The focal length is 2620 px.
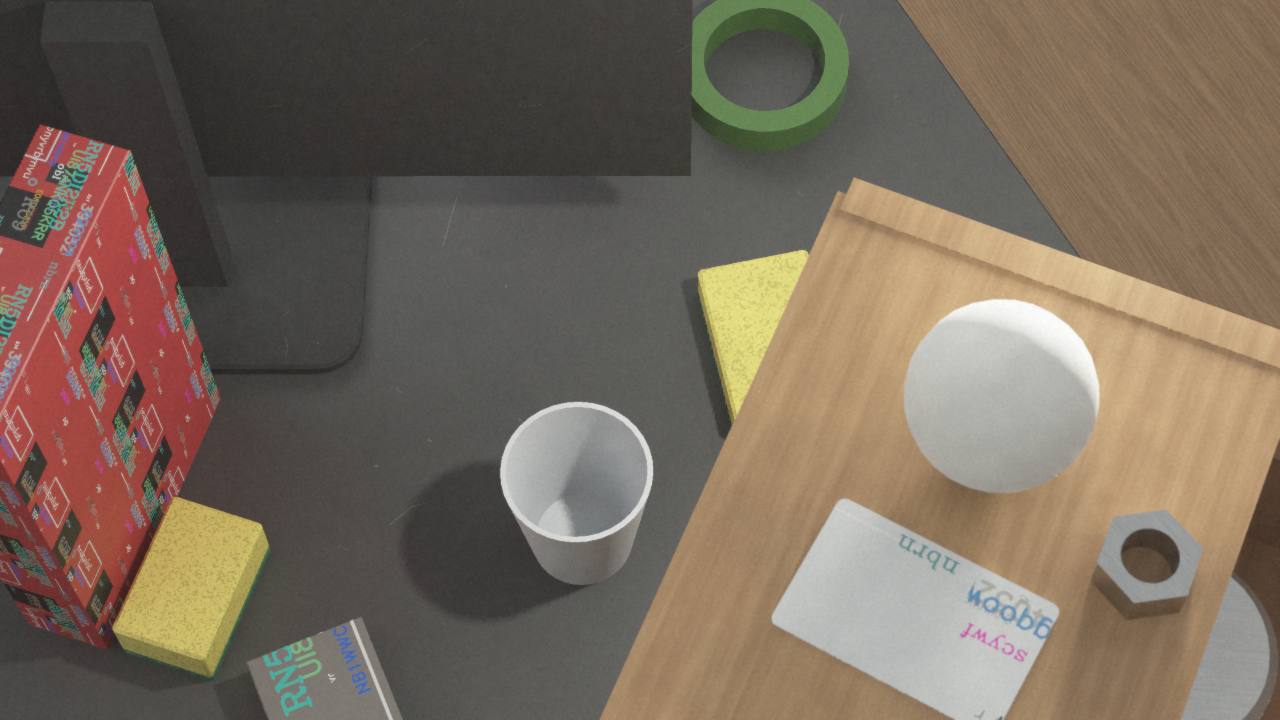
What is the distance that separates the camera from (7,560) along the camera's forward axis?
1.41m

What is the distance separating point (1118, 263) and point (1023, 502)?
156.4cm

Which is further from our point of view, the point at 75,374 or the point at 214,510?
the point at 214,510

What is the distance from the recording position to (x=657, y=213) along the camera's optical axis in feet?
5.32

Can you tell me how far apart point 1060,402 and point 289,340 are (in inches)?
30.74

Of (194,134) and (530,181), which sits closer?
(194,134)

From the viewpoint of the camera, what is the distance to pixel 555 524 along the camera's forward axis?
1525 mm

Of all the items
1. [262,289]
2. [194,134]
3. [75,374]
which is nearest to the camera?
[75,374]

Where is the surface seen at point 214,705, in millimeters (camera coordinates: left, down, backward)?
(241, 195, -1483)

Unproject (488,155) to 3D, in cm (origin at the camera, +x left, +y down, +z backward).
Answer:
(8.7, -11.7, -150.0)

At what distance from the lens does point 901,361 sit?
0.95 meters

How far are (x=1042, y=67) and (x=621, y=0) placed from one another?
1.26m

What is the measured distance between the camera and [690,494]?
1.54m

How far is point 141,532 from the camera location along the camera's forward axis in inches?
58.86

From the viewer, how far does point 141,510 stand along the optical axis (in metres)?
1.48

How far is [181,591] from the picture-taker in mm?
1474

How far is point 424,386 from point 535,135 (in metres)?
0.18
